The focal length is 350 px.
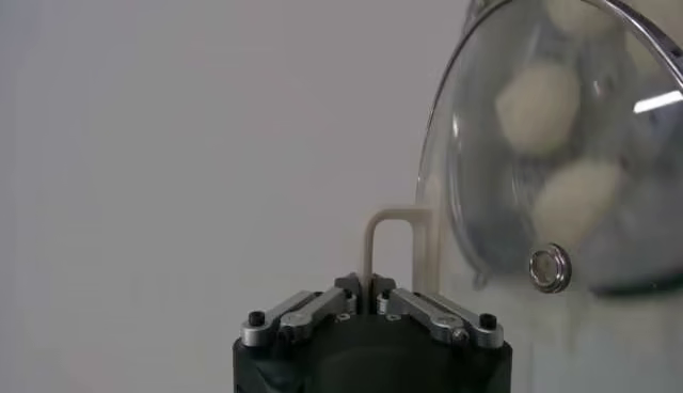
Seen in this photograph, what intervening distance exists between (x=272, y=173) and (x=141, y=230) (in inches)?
8.05

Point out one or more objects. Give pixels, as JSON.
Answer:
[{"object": "glass lid", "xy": [470, 128]}]

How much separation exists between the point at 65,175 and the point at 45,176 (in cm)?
2.9

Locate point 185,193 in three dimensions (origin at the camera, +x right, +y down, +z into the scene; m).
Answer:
(-0.228, -0.012, 0.511)

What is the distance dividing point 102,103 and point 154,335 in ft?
1.161

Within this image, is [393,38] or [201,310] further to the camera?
[393,38]

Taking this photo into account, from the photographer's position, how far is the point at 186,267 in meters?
0.496

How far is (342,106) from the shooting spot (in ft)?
1.781

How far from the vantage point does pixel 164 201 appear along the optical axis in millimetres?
509

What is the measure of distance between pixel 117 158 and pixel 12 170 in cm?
15.2

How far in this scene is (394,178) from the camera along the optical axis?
1.757 ft

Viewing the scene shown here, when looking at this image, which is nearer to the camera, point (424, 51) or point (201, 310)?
point (201, 310)

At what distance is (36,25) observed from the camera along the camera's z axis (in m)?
0.535

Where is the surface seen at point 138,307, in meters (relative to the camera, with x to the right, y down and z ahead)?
(-0.286, 0.147, 0.492)

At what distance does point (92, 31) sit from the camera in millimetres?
538

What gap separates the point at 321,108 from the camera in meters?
0.540

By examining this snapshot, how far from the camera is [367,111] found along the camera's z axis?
21.45 inches
